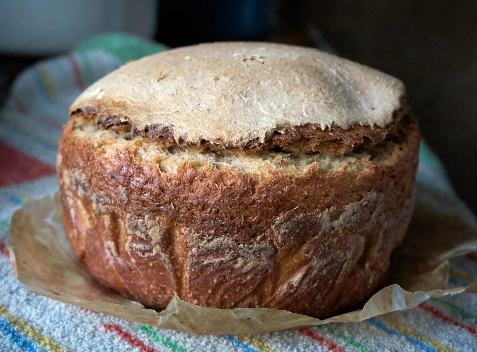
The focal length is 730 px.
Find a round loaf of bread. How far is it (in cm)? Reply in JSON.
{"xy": [240, 177], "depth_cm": 38.3}
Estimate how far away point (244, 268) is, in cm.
39.2
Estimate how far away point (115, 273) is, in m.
0.427
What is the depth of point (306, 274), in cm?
40.0
